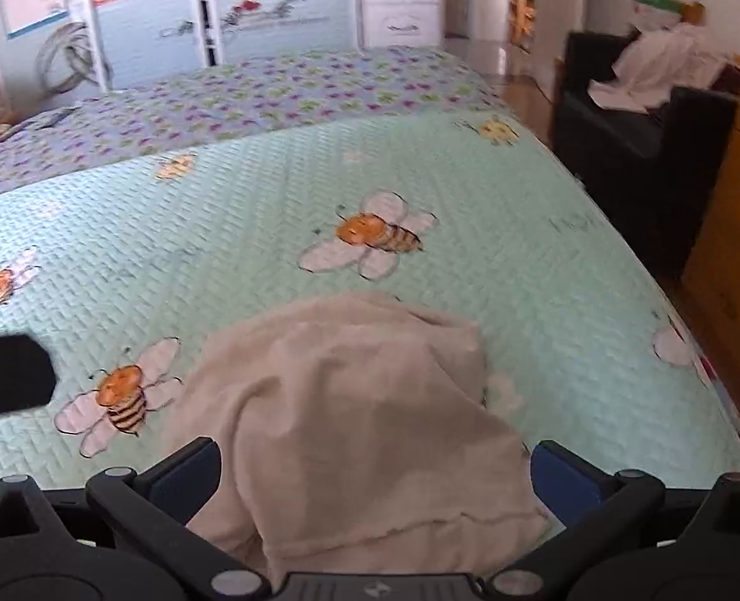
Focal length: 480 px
Question: Identify the one closer to the camera: point (185,27) or point (154,126).
Answer: Of point (185,27) and point (154,126), the camera is closer to point (154,126).

Question: Is it point (209,530) or point (494,29) that's closer to the camera?
Answer: Checking point (209,530) against point (494,29), the one with less depth is point (209,530).

Question: Please tell me the depth of point (410,150) as seen from the camera.
Answer: From the viewpoint of this photo, point (410,150) is 763 millimeters away.

Question: Estimate depth: point (370,116).
Answer: Along the camera's viewing axis, point (370,116) is 922 millimeters out.

Question: If I'm looking through this camera, how far away is point (275,353)?
Answer: Point (275,353) is at a depth of 345 millimeters.

Question: How far apart are point (209,530) and point (370,116) in real space, point to point?
Answer: The vector from point (209,530) to point (370,116) has a length of 846 millimeters.

